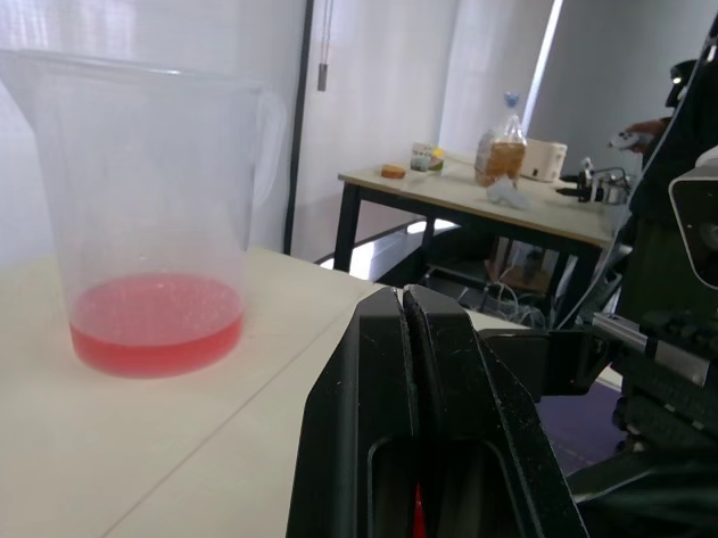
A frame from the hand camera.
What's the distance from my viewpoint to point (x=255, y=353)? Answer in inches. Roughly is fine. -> 18
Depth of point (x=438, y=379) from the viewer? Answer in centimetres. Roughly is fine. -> 6
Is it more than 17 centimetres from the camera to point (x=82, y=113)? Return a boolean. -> True
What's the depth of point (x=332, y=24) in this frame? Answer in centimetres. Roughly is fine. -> 123
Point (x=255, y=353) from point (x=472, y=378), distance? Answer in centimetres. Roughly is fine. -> 42
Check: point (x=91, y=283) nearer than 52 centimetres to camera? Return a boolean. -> True
